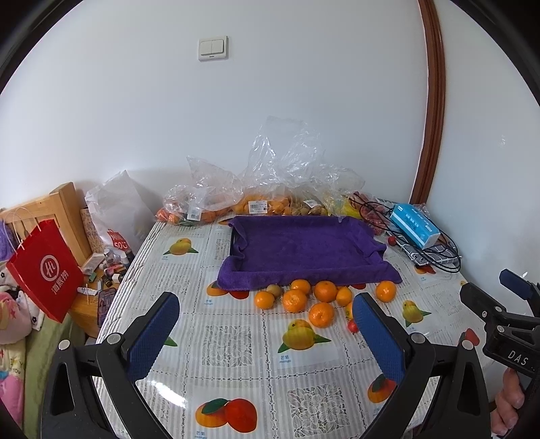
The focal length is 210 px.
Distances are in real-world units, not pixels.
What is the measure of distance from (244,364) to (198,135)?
2.039ft

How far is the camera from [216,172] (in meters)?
0.471

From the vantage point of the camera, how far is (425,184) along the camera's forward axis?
0.644m

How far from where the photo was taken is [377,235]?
54.9cm

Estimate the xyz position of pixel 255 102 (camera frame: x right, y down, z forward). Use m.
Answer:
(-0.032, -0.395, 0.534)

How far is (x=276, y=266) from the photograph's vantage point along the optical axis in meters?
0.436

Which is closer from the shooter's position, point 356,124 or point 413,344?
point 413,344

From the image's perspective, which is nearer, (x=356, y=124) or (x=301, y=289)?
(x=301, y=289)

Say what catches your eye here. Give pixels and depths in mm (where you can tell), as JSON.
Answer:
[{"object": "purple towel", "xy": [304, 250], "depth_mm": 482}, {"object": "greenish-brown fruit", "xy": [274, 289], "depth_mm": 367}, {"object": "red paper bag", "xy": [46, 267]}]

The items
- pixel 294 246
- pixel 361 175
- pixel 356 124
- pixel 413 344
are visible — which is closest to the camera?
pixel 413 344

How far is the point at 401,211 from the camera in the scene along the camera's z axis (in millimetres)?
531

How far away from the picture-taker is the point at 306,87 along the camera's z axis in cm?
51.0

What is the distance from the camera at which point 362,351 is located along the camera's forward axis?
10.61 inches

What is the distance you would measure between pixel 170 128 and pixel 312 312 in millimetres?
650

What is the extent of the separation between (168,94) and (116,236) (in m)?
0.490

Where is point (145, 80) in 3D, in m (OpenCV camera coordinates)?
(-0.391, -0.494, 0.442)

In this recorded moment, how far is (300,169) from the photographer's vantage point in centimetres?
45.2

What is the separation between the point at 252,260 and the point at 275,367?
23.9 cm
